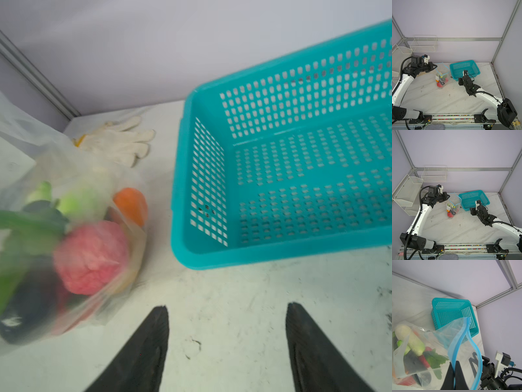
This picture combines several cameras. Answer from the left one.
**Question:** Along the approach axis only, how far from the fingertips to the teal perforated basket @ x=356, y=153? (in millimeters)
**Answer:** Around 241 mm forward.

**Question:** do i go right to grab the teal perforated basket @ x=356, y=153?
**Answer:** Yep.

